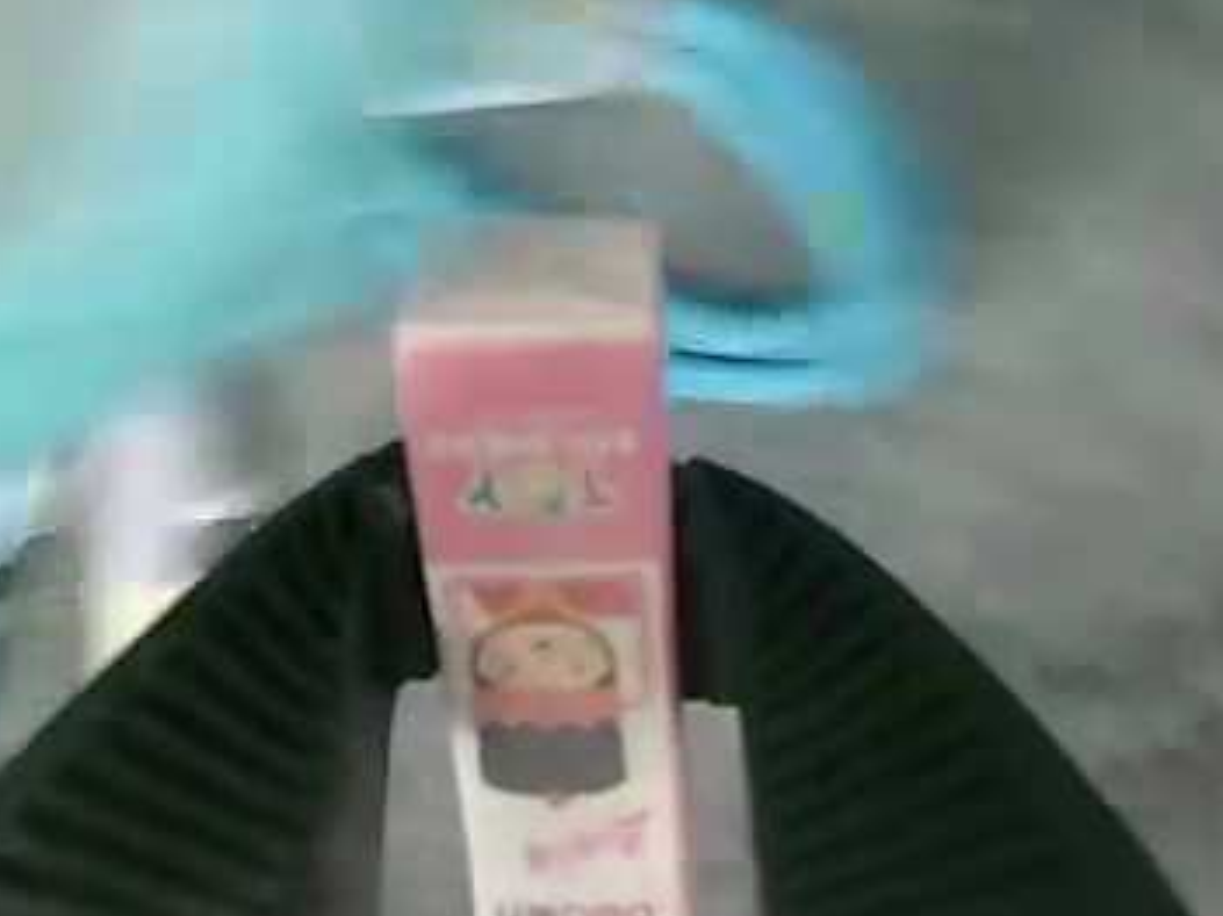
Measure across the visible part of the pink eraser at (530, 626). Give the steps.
True size ≈ 1.9 cm
Endpoints: (435, 634), (675, 614)
Size in the image = √((675 - 435)² + (634 - 614)²) = 241 px
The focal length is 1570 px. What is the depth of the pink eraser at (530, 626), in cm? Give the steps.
Distance from the camera = focal length × true size / size in the image = 1570 × 1.9 / 241 = 12.4 cm
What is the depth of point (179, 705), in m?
0.097
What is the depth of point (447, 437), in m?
0.114
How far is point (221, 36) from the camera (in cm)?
17.7
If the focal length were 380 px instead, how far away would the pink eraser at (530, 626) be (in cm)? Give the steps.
Distance from the camera = focal length × true size / size in the image = 380 × 1.9 / 241 = 3.0 cm
